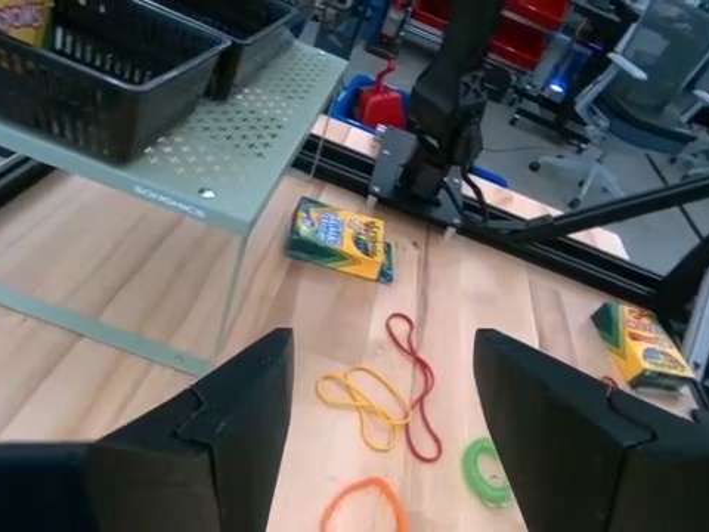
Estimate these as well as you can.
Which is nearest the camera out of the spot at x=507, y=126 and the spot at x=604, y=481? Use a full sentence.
Checking the spot at x=507, y=126 against the spot at x=604, y=481, the one with less depth is the spot at x=604, y=481.

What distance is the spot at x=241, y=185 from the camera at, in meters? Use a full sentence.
From where the picture was taken, the spot at x=241, y=185 is about 0.282 m away.

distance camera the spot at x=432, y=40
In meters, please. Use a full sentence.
In this image, the depth of the spot at x=432, y=40 is roughly 3.522 m.

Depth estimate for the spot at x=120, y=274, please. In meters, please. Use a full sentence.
Relative to the camera, the spot at x=120, y=274 sits at a depth of 0.394 m.

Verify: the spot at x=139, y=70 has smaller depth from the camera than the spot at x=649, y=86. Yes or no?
yes

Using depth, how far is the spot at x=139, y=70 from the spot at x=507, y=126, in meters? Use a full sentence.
Between the spot at x=139, y=70 and the spot at x=507, y=126, the distance is 3.554 m.

